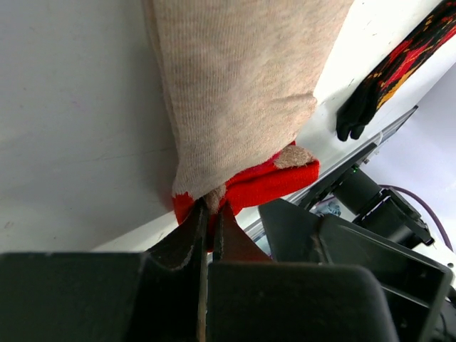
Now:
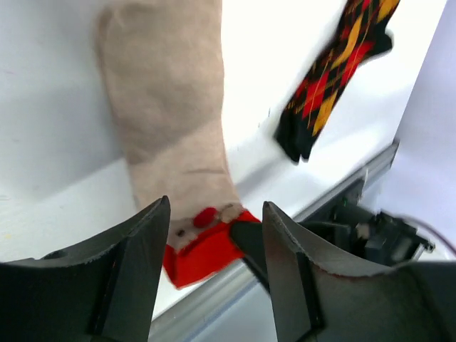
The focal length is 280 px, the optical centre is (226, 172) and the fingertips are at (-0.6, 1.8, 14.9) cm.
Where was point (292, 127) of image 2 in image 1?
[368, 106]
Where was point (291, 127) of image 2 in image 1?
[367, 106]
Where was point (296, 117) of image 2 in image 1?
[377, 93]
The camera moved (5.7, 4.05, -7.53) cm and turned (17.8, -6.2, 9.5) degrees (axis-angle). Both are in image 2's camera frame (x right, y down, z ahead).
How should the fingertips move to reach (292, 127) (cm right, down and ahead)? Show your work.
Match in image 1: (368, 106)
Lens distortion: small
Corrected for the turn = (368, 106) rotated by (-17.8, 6.2, -9.5) degrees = (396, 167)
Parallax in x = 396 - 292 = 104 px
Pixels from centre = 396 - 226 = 170 px
Depth = (focal length * move right - pixels from centre * move ahead) / parallax = (280 * 5.7 - 170 * (-7.53)) / 104 = (1596 - (-1280.1)) / 104 = 2876.1 / 104 = 27.7 cm
Right of the camera = (x - centre x) * depth / focal length = (292 - 226) * 27.7 / 280 = 6.5 cm
Down from the camera = (y - centre y) * depth / focal length = (127 - 172) * 27.7 / 280 = -4.5 cm
From the fingertips = (right, down, depth) - fingertips = (6.5, -4.5, 27.7) - (-0.6, 1.8, 14.9) = (7.1, -6.3, 12.8) cm
Between the fingers? no
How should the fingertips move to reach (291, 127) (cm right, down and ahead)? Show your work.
Match in image 1: (367, 106)
Lens distortion: small
Corrected for the turn = (367, 106) rotated by (-17.8, 6.2, -9.5) degrees = (395, 167)
Parallax in x = 395 - 291 = 104 px
Pixels from centre = 395 - 226 = 169 px
Depth = (focal length * move right - pixels from centre * move ahead) / parallax = (280 * 5.7 - 169 * (-7.53)) / 104 = (1596 - (-1272.57)) / 104 = 2868.57 / 104 = 27.6 cm
Right of the camera = (x - centre x) * depth / focal length = (291 - 226) * 27.6 / 280 = 6.4 cm
Down from the camera = (y - centre y) * depth / focal length = (127 - 172) * 27.6 / 280 = -4.4 cm
From the fingertips = (right, down, depth) - fingertips = (6.4, -4.4, 27.6) - (-0.6, 1.8, 14.9) = (7.0, -6.2, 12.7) cm
Between the fingers? no
